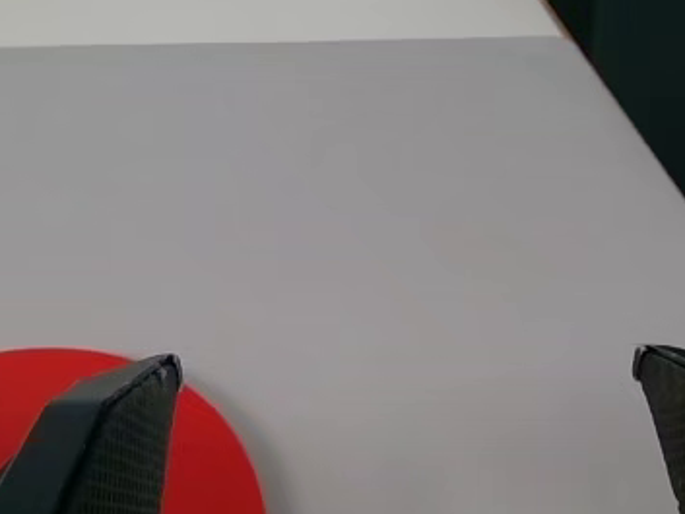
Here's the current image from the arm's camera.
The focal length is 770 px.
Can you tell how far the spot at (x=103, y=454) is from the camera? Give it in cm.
7.3 centimeters
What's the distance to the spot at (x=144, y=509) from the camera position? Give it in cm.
8.6 centimeters
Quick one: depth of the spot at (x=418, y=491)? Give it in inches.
8.9 inches
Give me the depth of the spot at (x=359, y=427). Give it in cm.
24.7 centimeters
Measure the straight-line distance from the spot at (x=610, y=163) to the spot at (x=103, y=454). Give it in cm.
34.5 centimeters
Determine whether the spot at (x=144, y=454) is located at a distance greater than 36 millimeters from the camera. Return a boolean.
true
